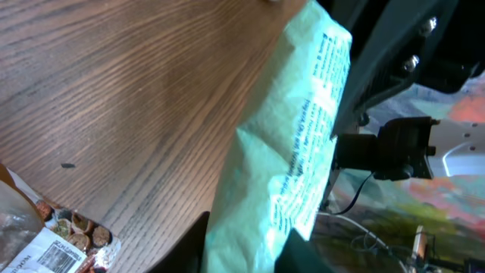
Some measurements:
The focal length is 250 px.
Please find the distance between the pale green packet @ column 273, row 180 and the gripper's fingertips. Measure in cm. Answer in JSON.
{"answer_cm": 3.4}
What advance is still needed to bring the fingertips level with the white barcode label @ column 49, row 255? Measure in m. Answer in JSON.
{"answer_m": 0.037}
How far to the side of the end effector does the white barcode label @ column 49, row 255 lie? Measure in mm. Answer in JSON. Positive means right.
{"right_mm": -124}
